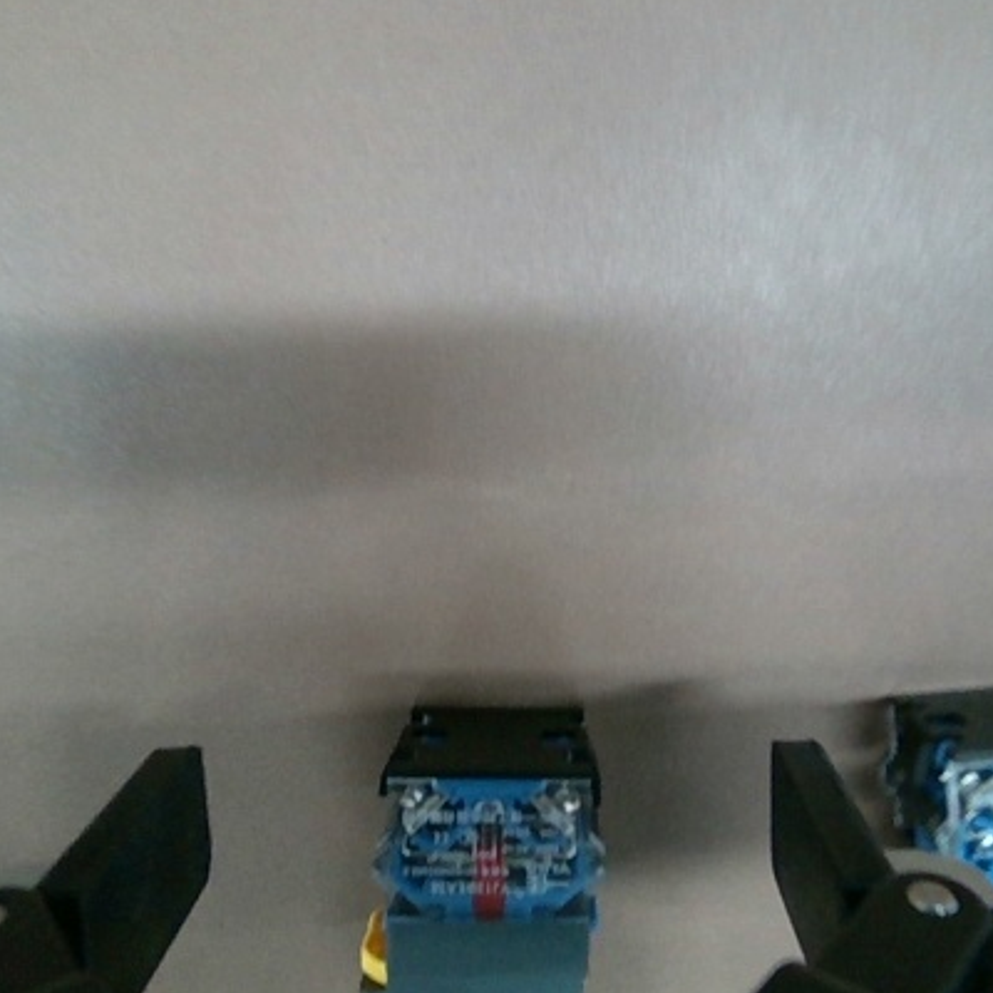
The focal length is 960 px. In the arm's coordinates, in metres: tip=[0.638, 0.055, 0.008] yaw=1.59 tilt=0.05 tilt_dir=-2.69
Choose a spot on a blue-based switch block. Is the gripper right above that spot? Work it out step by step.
Blue-based switch block: pixel (487, 832)
Going straight down, the gripper lands at: (489, 760)
Error right in the image ≈ 0.001 m
Error up in the image ≈ -0.004 m
Image right, in the arm's axes = (cos(yaw), sin(yaw)) = (cos(1.59), sin(1.59)) = (-0.019, 1.000)
Image up, in the arm's axes = (-sin(yaw), cos(yaw)) = (-1.000, -0.019)
Move = error right × image right + error up × image up = 0.001 × (-0.019, 1.000) + (-0.004) × (-1.000, -0.019) = (0.004, 0.001) m
Goal = tip + move = (0.638, 0.055) + (0.004, 0.001) = (0.642, 0.056) m
Length of the move = √(0.004² + 0.001²) = 0.004 m
Lined up (within 0.02 m)? 0.004 < 0.02, so yes
